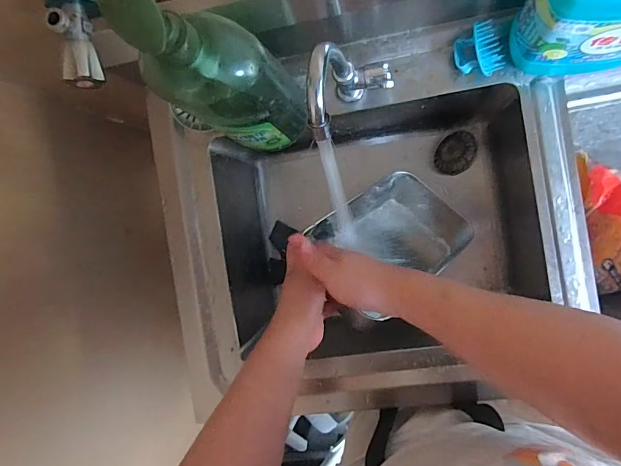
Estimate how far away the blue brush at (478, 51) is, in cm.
47.8
